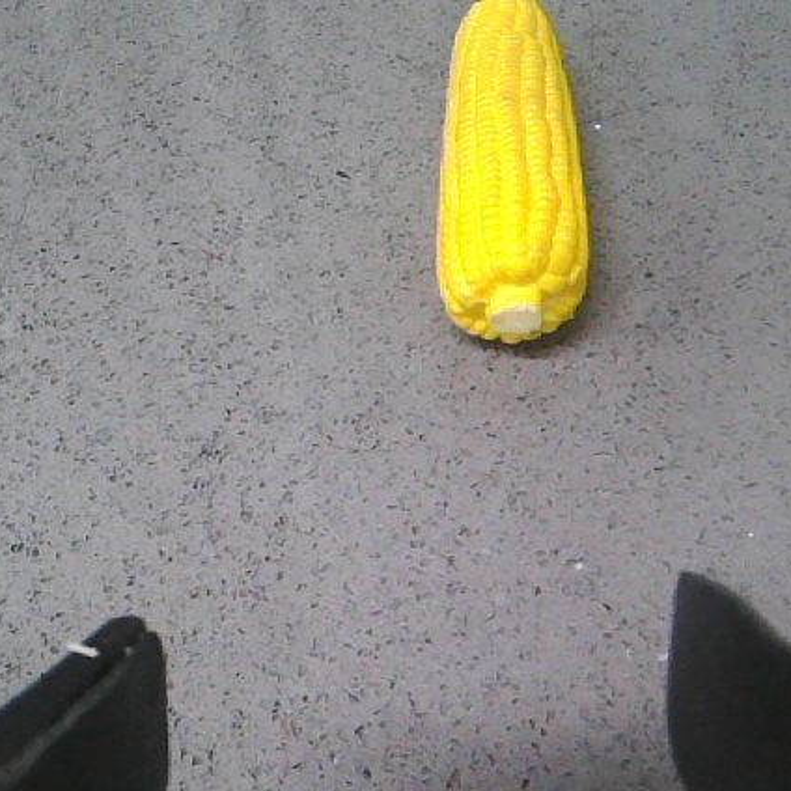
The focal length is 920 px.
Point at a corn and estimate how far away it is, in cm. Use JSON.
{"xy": [512, 247], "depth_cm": 28.6}
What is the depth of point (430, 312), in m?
0.33
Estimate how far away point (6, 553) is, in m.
0.28
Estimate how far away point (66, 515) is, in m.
0.29
